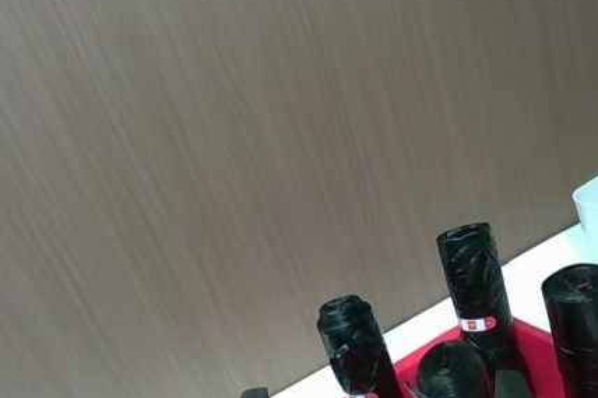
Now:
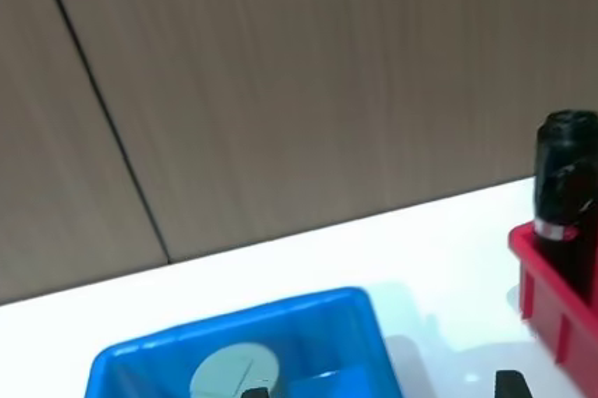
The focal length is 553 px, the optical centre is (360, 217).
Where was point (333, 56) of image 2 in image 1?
[158, 287]
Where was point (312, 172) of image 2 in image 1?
[164, 393]
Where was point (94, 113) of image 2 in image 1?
out of view
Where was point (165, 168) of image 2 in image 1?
out of view
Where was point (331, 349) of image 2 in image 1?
out of view
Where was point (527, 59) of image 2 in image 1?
[333, 245]
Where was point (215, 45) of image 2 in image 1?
[44, 305]
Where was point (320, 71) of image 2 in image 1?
[150, 303]
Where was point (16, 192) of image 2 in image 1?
out of view
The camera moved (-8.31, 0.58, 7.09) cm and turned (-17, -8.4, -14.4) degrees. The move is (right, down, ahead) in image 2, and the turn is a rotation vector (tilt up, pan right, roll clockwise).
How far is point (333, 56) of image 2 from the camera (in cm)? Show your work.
Match in image 1: (158, 287)
Lens distortion: small
Corrected for the turn = (158, 287) rotated by (17, 8.4, 14.4) degrees = (252, 82)
Shift in x = 252 - 333 = -81 px
Pixels from centre = 252 - 360 = -108 px
Depth = (focal length · move right - pixels from centre · move ahead) / shift = (553 · (-8.31) - (-108) · 7.09) / (-81) = (-4595.43 - (-765.72)) / (-81) = -3829.71 / (-81) = 47.3 cm
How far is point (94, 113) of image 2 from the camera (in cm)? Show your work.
Match in image 1: out of view, so can't triangulate
Depth by eye ≈ 45.0 cm
